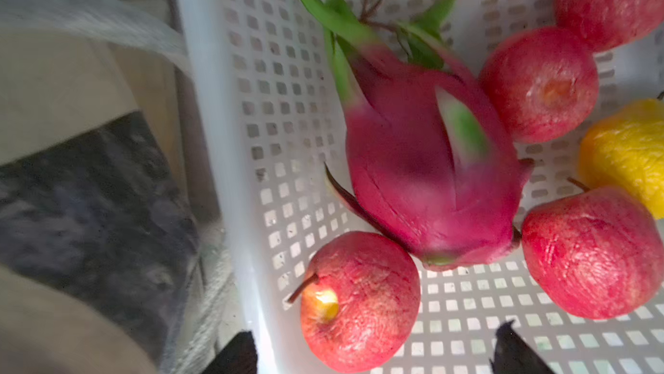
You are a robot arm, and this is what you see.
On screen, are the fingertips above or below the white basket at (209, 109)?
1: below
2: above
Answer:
1
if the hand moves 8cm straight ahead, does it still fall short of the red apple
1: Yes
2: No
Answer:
2
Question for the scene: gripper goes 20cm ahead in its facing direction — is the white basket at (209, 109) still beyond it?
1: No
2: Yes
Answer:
1
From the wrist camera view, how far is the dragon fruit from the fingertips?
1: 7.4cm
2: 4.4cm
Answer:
1
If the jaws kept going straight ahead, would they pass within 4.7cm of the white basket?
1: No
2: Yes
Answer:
1
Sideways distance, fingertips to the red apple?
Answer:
0.2cm left
